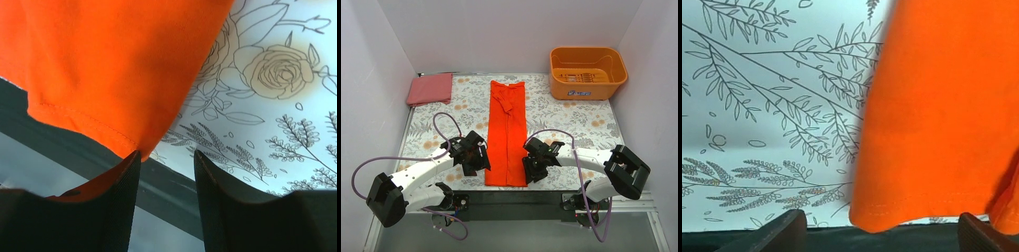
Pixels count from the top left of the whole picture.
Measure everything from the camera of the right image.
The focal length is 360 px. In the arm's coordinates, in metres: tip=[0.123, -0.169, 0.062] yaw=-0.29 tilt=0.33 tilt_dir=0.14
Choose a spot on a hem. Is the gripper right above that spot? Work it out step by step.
Hem: at (911, 213)
Where the gripper would land: (849, 144)
Gap right in the picture ≈ 0.032 m
Gap up in the picture ≈ -0.048 m
Picture right, in the arm's axes = (cos(yaw), sin(yaw)) = (cos(-0.29), sin(-0.29)) = (0.958, -0.286)
Picture up, in the arm's axes = (-sin(yaw), cos(yaw)) = (0.286, 0.958)
Move = gap right × picture right + gap up × picture up = 0.032 × (0.958, -0.286) + (-0.048) × (0.286, 0.958) = (0.017, -0.055) m
Goal = tip + move = (0.123, -0.169) + (0.017, -0.055) = (0.140, -0.224) m
Length of the move = √(0.017² + (-0.055)²) = 0.058 m
Lined up (within 0.02 m)? 0.058 ≥ 0.02, so no
